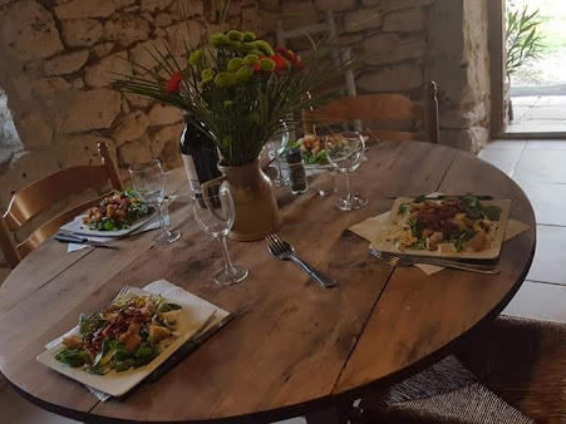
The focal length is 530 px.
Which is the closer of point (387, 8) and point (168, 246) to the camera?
point (168, 246)

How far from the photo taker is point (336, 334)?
2.73 ft

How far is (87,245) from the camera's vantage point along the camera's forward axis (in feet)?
4.23

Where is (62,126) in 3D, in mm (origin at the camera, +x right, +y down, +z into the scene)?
(-883, -344, 2112)

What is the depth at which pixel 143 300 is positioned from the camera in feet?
3.08

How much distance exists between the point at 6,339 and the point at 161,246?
375 millimetres

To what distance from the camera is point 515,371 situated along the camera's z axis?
1.06 metres

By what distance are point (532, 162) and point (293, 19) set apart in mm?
1690

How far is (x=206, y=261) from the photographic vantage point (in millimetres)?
1128

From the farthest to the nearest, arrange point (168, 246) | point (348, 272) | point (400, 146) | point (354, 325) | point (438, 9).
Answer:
point (438, 9) → point (400, 146) → point (168, 246) → point (348, 272) → point (354, 325)

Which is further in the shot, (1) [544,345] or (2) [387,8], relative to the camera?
(2) [387,8]

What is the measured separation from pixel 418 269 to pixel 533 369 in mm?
340

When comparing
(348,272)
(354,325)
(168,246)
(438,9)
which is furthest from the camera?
(438,9)

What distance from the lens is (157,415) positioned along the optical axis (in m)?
0.74

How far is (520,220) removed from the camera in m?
1.07

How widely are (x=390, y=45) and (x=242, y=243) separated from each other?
238 centimetres

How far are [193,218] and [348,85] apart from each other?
2.18m

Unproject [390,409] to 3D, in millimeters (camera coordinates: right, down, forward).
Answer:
(209, 383, 1024)

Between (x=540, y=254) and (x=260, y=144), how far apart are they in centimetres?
161

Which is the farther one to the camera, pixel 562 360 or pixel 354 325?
pixel 562 360

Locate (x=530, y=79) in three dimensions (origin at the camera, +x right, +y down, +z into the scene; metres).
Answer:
(1.97, -1.06, 4.21)

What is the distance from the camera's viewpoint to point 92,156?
2.22m

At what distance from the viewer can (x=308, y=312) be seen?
35.4 inches
